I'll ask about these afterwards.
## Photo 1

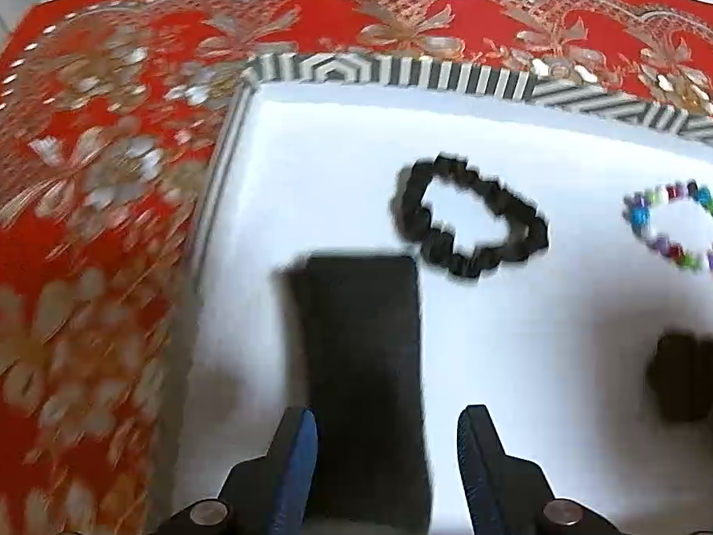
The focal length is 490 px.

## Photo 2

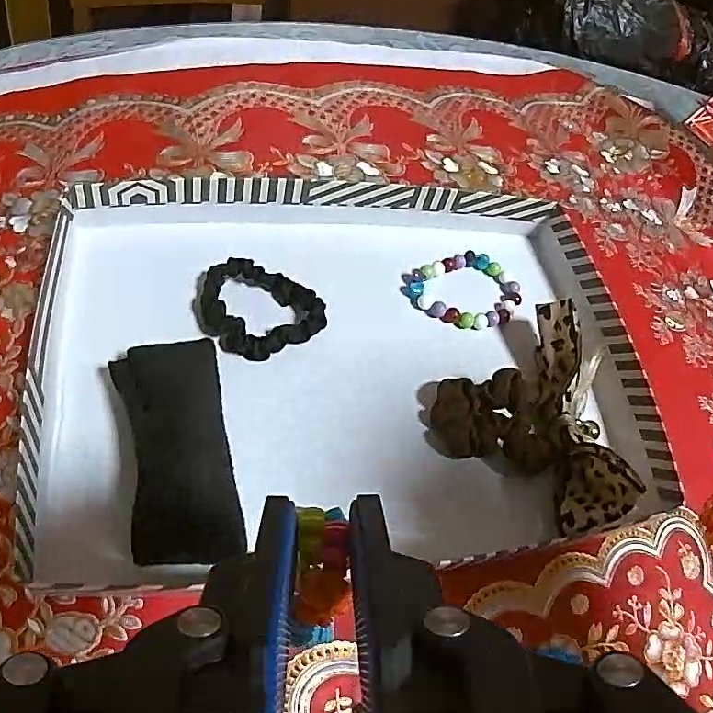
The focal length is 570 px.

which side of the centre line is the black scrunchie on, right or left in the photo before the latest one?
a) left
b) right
b)

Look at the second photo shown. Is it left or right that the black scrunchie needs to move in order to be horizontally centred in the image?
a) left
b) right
b)

